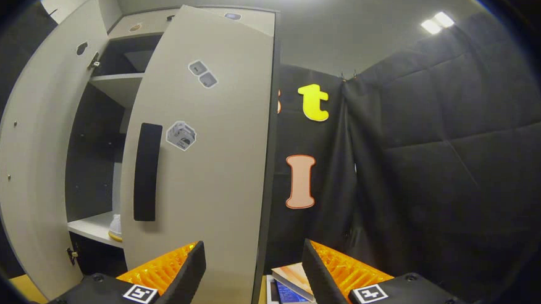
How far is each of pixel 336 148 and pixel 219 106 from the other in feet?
2.713

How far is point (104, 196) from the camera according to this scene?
47.2 centimetres

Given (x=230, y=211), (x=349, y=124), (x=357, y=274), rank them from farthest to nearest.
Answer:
1. (x=349, y=124)
2. (x=230, y=211)
3. (x=357, y=274)

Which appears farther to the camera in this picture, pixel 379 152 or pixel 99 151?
pixel 379 152

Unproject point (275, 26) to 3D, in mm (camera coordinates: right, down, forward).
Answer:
(24, -397, 449)

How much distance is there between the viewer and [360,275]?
8.3 centimetres

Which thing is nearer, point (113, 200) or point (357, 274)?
point (357, 274)

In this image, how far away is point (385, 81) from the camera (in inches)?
32.27

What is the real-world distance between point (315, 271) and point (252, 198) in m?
0.267

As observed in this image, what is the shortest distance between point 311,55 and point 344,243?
1.307m

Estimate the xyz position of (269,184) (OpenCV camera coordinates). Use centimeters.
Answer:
(-0.1, 7.1, 38.0)

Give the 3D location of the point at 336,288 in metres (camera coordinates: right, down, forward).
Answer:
(0.037, 0.079, 0.075)

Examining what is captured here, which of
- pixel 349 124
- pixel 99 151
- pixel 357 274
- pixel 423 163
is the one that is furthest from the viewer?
pixel 349 124

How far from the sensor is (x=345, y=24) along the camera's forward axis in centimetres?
94.0

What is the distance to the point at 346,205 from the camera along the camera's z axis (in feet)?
3.134

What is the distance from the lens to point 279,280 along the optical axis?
621mm

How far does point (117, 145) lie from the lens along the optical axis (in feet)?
1.801

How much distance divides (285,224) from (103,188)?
0.806m

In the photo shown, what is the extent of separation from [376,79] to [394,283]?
109.1 cm

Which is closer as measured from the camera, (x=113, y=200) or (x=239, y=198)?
(x=239, y=198)

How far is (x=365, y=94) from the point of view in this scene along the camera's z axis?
3.124ft

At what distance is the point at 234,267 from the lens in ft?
1.095

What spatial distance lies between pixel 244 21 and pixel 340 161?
874 millimetres
